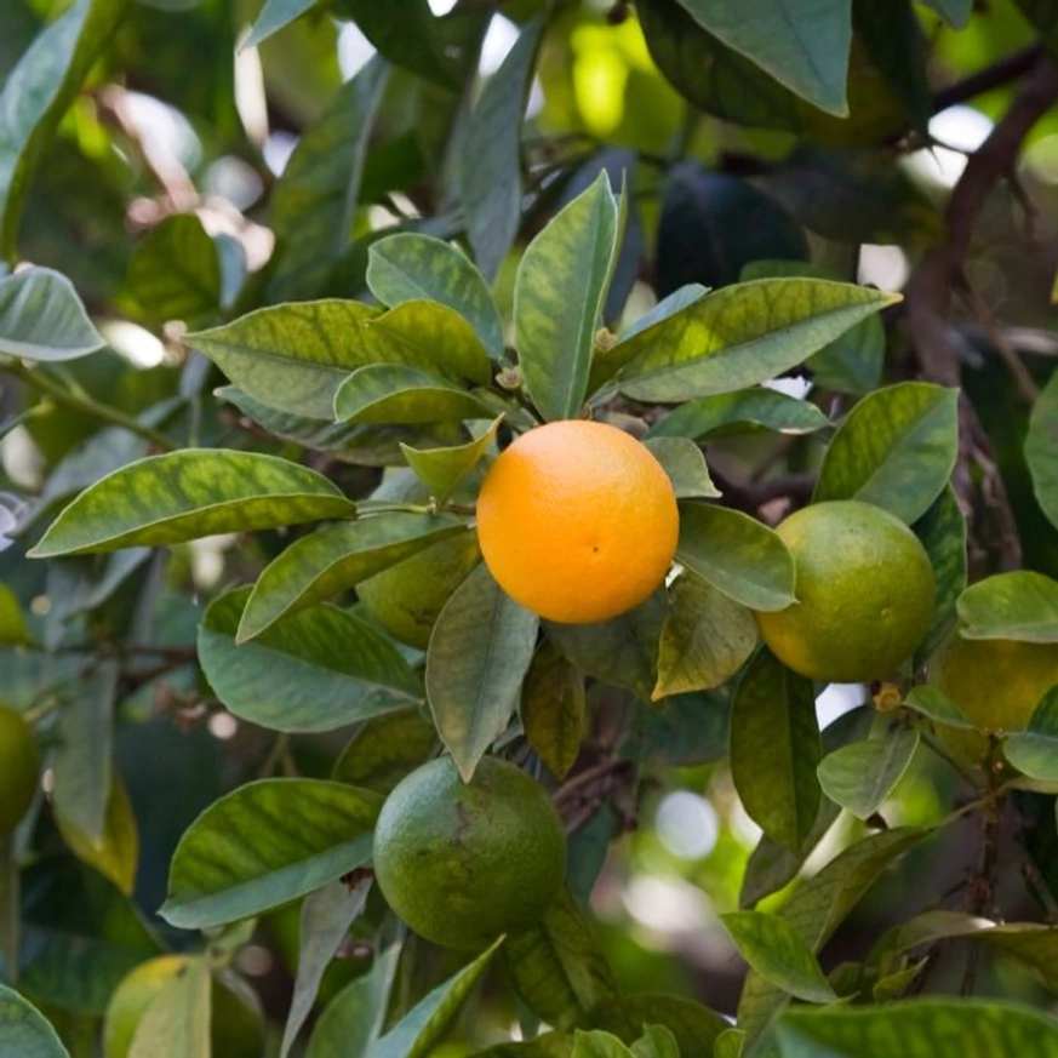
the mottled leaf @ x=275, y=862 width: 2 inches
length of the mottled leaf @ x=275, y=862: 4 inches
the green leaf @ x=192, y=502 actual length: 4 inches
